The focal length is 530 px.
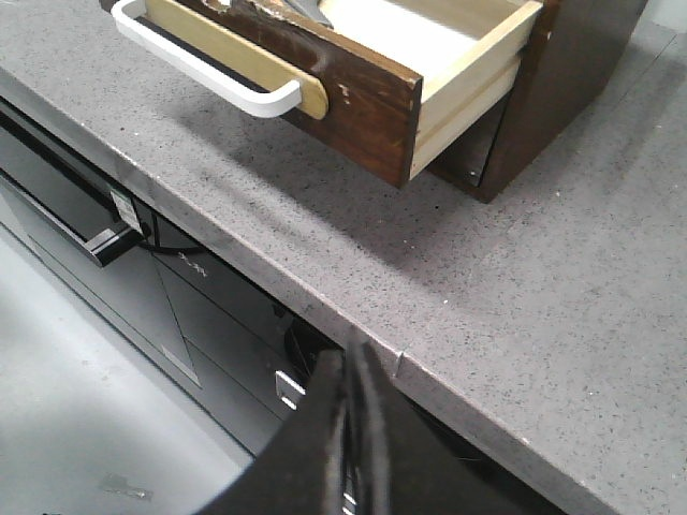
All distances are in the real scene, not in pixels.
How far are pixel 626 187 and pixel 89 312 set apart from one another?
135.7 centimetres

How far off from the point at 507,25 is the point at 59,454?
1292 mm

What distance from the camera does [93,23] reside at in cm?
63.8

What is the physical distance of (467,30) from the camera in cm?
41.1

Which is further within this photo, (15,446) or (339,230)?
(15,446)

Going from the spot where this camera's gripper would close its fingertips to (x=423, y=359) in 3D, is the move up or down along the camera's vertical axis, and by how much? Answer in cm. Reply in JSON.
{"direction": "down", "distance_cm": 4.9}

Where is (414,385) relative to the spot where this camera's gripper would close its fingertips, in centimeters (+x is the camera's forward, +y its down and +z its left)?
(27.4, 7.2, -5.2)

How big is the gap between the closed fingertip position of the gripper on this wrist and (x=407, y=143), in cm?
20.4

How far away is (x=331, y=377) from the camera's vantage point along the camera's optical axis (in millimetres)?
98

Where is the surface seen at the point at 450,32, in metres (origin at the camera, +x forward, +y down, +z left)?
(0.413, -0.165, -0.085)

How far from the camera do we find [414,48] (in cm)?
40.1

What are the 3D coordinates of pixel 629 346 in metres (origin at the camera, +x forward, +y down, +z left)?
(0.388, 0.074, -0.211)

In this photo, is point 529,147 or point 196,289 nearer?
point 529,147

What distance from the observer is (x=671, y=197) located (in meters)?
0.491

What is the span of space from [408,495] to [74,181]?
27.83 inches

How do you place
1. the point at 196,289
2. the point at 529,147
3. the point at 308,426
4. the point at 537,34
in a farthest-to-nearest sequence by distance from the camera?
the point at 196,289 → the point at 529,147 → the point at 537,34 → the point at 308,426

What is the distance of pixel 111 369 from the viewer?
1.339 m

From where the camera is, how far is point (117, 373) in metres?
1.331

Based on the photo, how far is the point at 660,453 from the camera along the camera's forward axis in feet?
1.111

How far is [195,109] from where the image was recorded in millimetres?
541

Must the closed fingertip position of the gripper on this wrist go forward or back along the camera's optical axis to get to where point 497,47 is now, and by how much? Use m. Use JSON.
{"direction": "forward", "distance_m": 0.206}

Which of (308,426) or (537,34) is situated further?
(537,34)

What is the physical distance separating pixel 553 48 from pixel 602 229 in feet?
0.566

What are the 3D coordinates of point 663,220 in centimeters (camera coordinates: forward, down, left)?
(47.2, -2.2, -28.6)

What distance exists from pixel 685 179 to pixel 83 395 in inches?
51.40

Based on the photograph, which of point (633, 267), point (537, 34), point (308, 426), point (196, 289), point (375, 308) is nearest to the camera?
point (308, 426)

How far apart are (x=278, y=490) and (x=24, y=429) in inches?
56.34
